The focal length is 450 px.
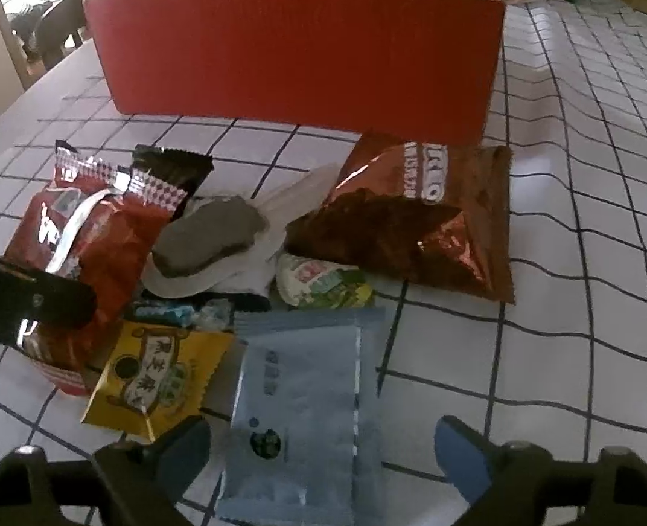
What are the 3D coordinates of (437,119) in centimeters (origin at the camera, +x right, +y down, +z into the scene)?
(6.8, -8.8, 25.8)

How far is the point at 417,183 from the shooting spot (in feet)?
0.57

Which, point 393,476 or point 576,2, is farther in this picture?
point 576,2

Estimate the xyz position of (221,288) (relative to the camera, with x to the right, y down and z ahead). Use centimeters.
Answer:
(-4.3, 1.0, 18.7)

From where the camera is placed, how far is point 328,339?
0.16 meters

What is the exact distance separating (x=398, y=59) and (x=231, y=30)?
0.329 ft

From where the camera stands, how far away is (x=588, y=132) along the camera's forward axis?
0.29m

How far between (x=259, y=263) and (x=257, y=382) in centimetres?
5.8

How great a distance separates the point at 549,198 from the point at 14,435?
308 mm

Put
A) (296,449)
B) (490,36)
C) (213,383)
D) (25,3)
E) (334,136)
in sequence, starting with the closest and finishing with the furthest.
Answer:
(296,449), (213,383), (490,36), (334,136), (25,3)

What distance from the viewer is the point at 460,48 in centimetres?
21.4

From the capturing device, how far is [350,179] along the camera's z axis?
0.643ft

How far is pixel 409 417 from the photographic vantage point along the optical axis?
0.538 feet

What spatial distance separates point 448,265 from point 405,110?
0.13 metres

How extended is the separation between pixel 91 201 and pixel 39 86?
1.195ft

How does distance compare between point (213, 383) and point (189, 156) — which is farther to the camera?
point (189, 156)

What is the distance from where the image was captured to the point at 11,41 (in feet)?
5.24

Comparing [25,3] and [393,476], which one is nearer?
[393,476]

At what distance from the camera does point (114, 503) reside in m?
0.06

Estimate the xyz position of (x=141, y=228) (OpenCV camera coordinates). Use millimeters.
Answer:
(-73, -15, 171)

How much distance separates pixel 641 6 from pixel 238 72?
80.1cm

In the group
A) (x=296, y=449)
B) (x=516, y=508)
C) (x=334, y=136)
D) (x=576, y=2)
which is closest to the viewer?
(x=516, y=508)

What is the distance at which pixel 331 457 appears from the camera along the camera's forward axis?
143mm
